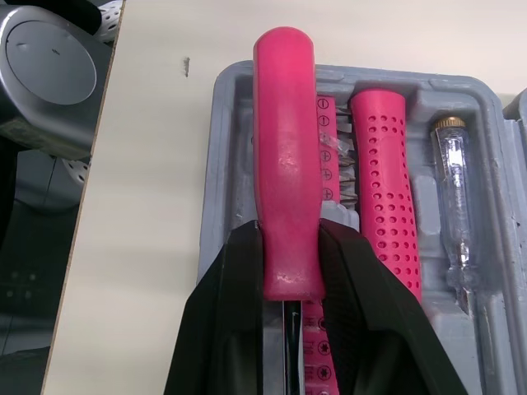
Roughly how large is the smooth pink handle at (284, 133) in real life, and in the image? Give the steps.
True size: about 8.2 cm
Endpoints: (279, 28), (294, 299)
Size in pixels = sqrt((294 - 279)^2 + (299 - 28)^2) = 271 px
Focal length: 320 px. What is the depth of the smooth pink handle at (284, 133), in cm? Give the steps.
Depth = focal length * true size / size in pixels = 320 * 8.2 / 271 = 9.7 cm
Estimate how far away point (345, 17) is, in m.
0.17
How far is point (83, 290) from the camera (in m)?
0.13
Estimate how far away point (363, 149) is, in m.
0.13
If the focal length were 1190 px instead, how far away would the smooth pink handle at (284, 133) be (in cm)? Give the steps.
Depth = focal length * true size / size in pixels = 1190 * 8.2 / 271 = 36.0 cm
